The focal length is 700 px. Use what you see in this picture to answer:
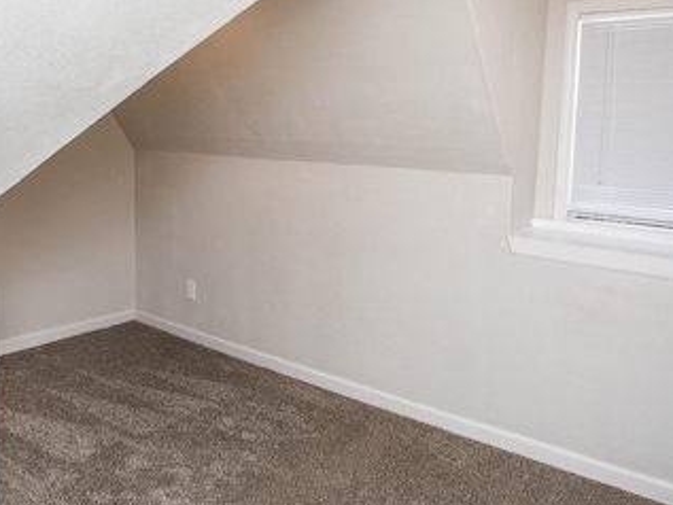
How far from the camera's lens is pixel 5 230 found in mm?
3766

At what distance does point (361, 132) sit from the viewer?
10.3ft

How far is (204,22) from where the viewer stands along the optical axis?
1.72 metres

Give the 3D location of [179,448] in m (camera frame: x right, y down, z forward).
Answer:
(-0.66, 0.81, 2.93)

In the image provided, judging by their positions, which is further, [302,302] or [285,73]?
[302,302]

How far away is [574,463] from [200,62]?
2372 millimetres

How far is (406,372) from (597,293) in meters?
0.95

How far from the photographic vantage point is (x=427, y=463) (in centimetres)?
294

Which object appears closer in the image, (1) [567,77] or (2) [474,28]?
(2) [474,28]

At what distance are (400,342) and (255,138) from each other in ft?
4.11

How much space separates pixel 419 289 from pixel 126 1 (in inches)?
82.9

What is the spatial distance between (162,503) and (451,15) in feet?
6.67

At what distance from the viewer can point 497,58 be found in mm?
2711

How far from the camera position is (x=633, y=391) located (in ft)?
9.22

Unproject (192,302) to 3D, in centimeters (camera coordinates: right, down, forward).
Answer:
(-88, 30, 422)

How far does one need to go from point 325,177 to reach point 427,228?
597mm

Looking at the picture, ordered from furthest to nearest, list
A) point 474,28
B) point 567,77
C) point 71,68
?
point 567,77, point 474,28, point 71,68

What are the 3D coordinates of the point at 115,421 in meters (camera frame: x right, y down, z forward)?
(-1.00, 0.75, 3.13)

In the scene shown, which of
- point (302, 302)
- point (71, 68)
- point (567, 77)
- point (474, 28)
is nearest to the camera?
point (71, 68)

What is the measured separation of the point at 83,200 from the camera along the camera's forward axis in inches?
163

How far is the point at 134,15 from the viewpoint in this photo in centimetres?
154

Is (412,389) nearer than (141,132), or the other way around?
(412,389)

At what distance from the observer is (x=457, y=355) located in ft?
10.5
